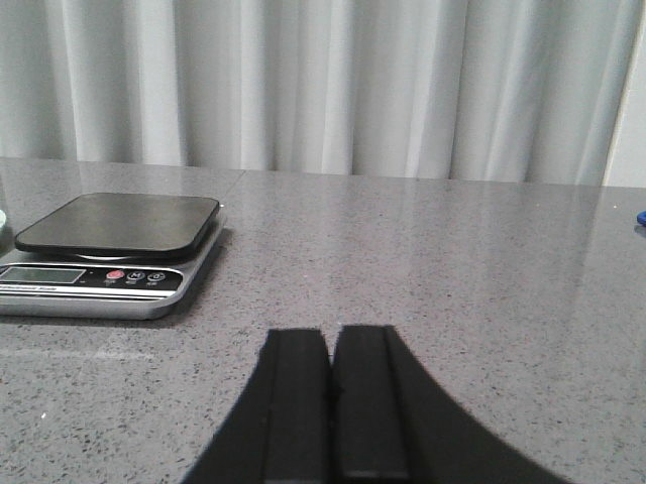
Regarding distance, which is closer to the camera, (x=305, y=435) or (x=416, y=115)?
(x=305, y=435)

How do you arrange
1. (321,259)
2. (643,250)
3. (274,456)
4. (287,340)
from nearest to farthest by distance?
(274,456), (287,340), (321,259), (643,250)

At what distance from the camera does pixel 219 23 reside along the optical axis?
74.0 cm

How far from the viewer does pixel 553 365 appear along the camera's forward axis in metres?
0.314

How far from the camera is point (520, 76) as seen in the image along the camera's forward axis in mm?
727

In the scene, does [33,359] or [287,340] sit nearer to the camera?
[287,340]

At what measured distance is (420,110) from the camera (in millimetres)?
757

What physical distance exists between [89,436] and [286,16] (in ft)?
2.108

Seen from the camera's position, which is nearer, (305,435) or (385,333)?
(305,435)

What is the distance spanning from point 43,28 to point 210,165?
0.312m

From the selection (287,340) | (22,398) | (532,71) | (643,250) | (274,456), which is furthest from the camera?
(532,71)

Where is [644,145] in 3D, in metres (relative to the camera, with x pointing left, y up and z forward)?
(-0.487, 0.127, 0.752)

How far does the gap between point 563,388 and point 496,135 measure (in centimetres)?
54.4

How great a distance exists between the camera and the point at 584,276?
44.5 centimetres

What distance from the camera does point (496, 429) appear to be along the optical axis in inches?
10.18

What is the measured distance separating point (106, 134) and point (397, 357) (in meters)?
0.809

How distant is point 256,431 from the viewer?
0.248ft

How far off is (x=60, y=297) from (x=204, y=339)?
97 millimetres

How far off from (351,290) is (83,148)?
593 millimetres

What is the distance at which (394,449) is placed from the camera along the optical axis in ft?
0.245

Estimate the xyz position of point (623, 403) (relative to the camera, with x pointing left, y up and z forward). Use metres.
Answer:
(-0.170, -0.098, 0.281)

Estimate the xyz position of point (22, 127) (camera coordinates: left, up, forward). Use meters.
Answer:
(0.475, 0.164, 0.802)

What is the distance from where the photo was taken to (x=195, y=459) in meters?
0.231
